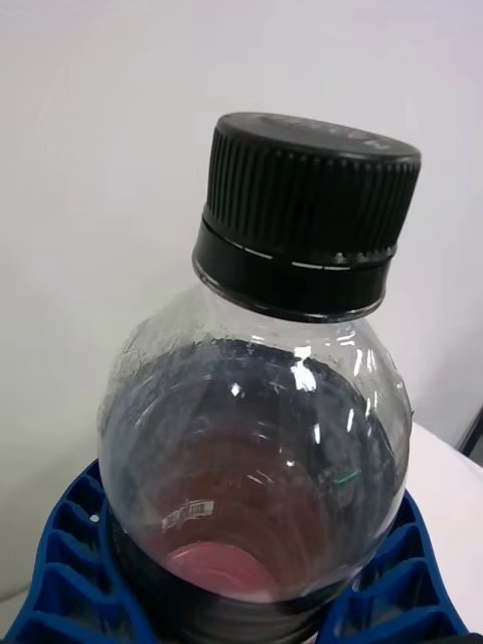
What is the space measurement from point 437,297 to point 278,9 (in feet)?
1.75

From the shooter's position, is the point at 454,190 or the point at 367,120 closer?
the point at 367,120

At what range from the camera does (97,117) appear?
0.823 feet

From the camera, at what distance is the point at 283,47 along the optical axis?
11.98 inches

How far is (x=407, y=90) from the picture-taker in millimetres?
406

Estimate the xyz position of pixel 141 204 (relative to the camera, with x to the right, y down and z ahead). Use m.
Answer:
(-0.074, -0.089, 0.295)

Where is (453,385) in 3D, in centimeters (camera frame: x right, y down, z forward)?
(52.6, 15.2, 96.9)

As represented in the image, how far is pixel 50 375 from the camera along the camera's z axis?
31.5 centimetres

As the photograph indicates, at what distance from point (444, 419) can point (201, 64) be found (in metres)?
1.06

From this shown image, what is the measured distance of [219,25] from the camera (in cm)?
26.9

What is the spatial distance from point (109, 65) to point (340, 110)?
0.22 meters

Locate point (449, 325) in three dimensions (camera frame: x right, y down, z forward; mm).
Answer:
(414, 3, 778)

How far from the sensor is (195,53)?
0.27 metres

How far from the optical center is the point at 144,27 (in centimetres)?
24.4

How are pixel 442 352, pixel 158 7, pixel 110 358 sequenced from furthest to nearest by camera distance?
1. pixel 442 352
2. pixel 110 358
3. pixel 158 7

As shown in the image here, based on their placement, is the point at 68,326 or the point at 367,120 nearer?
the point at 68,326

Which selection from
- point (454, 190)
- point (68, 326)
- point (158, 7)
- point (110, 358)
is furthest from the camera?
point (454, 190)

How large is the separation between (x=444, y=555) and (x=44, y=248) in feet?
2.09

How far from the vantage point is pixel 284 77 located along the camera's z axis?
12.48 inches

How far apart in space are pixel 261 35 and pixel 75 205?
0.18 meters

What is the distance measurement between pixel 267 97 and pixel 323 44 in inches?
2.69

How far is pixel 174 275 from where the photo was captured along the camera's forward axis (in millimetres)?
342
